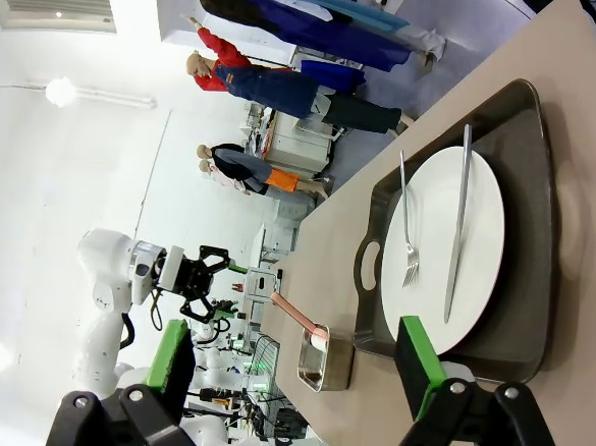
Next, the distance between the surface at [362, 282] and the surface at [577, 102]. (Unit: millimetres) 501 mm
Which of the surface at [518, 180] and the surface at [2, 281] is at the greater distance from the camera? the surface at [2, 281]
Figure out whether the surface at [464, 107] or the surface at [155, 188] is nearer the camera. the surface at [464, 107]
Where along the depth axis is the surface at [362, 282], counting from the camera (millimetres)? 685 mm
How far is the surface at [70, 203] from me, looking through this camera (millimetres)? 4249 mm
